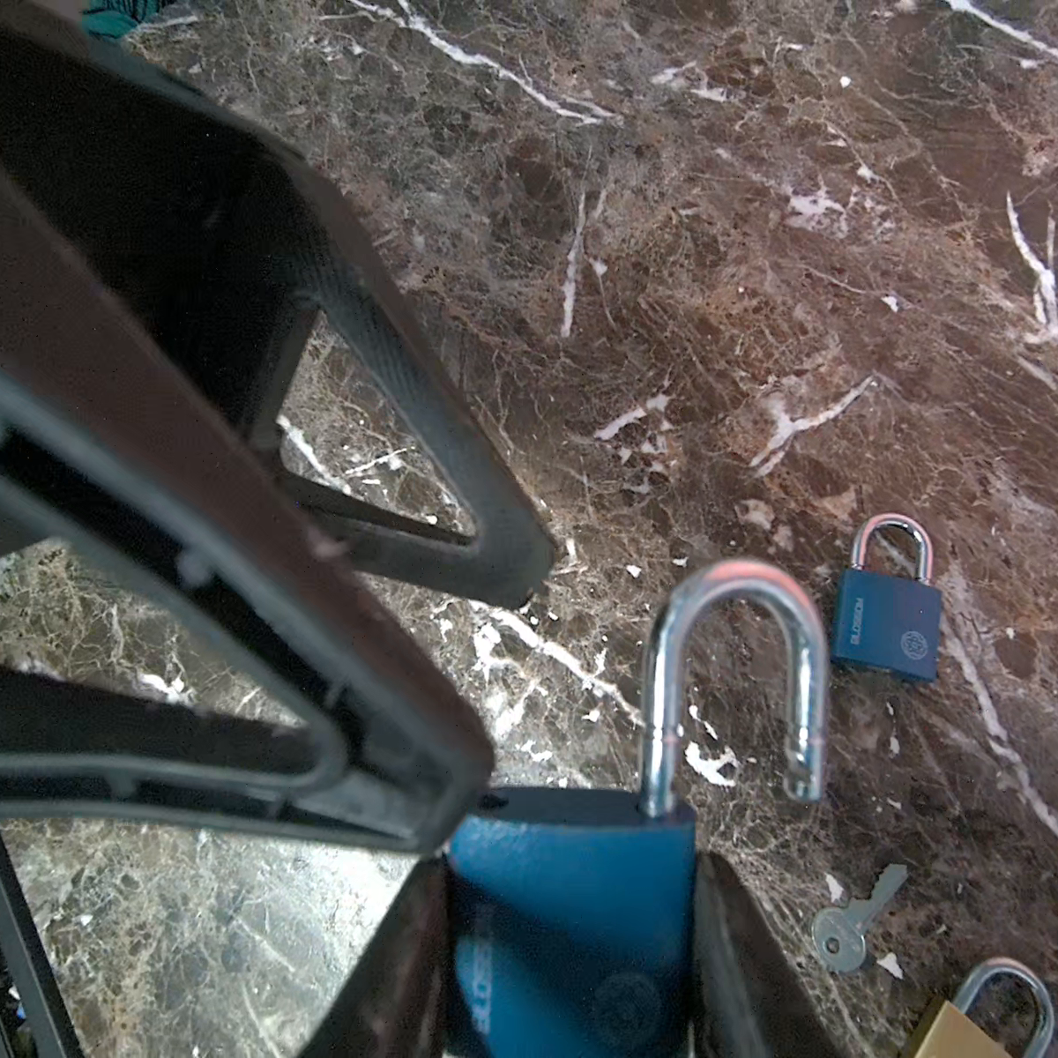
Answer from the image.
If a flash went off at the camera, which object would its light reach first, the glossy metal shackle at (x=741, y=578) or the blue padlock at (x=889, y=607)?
The glossy metal shackle

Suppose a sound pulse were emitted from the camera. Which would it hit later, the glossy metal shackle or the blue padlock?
The blue padlock

